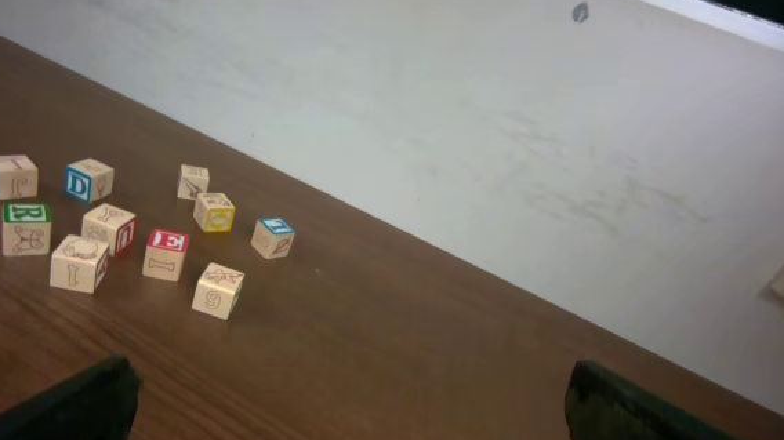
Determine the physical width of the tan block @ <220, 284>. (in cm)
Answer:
Roughly 3 centimetres.
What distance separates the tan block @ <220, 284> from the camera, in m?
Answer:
Roughly 0.35 metres.
